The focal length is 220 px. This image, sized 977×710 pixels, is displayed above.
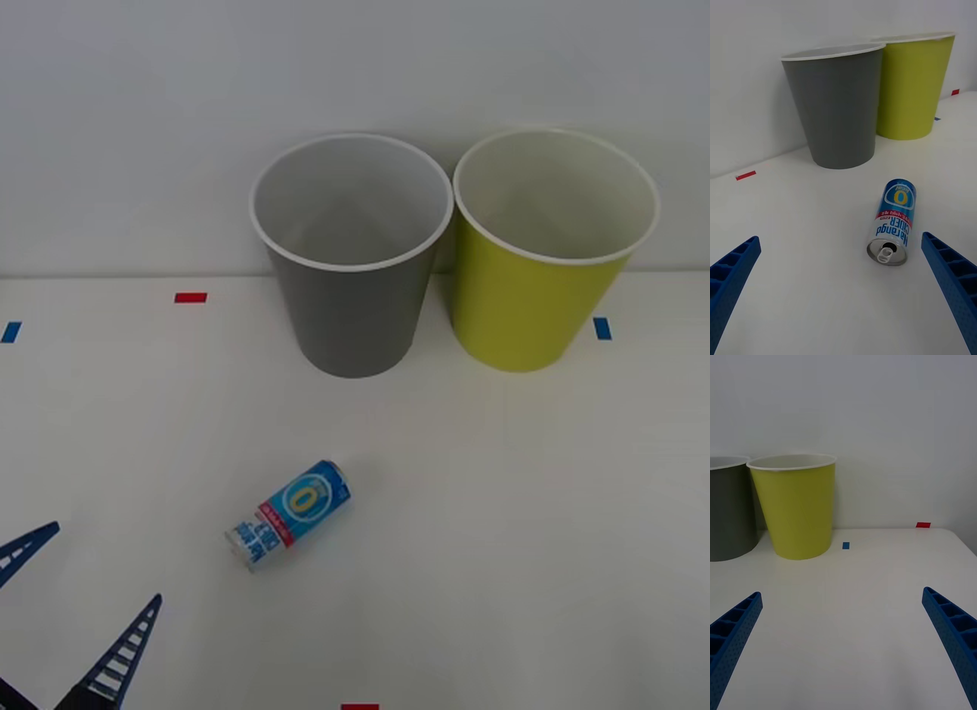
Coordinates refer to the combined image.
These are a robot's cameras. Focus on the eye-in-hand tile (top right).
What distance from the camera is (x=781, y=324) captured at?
0.235 meters

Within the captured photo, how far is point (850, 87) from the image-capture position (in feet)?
1.257

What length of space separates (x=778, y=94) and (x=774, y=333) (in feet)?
1.529

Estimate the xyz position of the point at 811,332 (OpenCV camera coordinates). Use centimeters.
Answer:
(-3.3, 16.1, 22.6)

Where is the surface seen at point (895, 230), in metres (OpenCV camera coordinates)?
(0.066, 0.064, 0.270)

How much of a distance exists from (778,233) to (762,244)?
0.028 m

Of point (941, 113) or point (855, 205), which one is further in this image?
point (941, 113)

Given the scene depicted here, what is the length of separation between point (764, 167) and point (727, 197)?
12.1 centimetres

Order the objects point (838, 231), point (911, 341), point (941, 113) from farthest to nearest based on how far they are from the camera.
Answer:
point (941, 113)
point (838, 231)
point (911, 341)

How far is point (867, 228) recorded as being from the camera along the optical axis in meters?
0.337

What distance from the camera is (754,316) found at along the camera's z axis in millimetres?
246

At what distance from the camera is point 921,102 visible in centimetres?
52.4

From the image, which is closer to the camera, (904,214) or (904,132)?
(904,214)

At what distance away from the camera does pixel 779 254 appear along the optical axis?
31.5 centimetres

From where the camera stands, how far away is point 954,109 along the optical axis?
0.753m

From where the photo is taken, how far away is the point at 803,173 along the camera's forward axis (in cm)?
50.0

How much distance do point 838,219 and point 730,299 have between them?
0.267m
